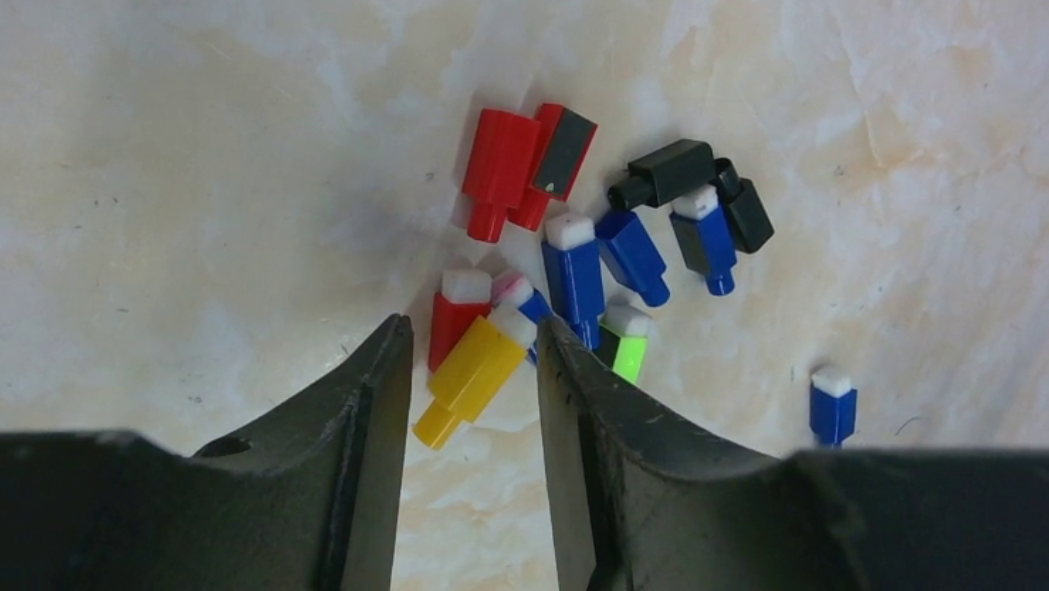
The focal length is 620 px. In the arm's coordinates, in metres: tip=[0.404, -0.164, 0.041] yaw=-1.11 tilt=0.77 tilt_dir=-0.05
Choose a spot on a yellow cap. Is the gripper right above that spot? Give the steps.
Yellow cap: pixel (435, 426)
Spot straight below the gripper: (447, 310)
Offset right in the image ≈ -0.008 m
Offset up in the image ≈ -0.027 m
Image right, in the arm's axes = (cos(yaw), sin(yaw)) = (cos(-1.11), sin(-1.11)) = (0.445, -0.896)
Image up, in the arm's axes = (-sin(yaw), cos(yaw)) = (0.896, 0.445)
Move = offset right × image right + offset up × image up = -0.008 × (0.445, -0.896) + (-0.027) × (0.896, 0.445) = (-0.028, -0.005) m
Goal = tip + move = (0.404, -0.164) + (-0.028, -0.005) = (0.376, -0.169) m
Distance to move = √((-0.028)² + (-0.005)²) = 0.028 m
Lined up (within 0.02 m)? 0.028 ≥ 0.02, so no
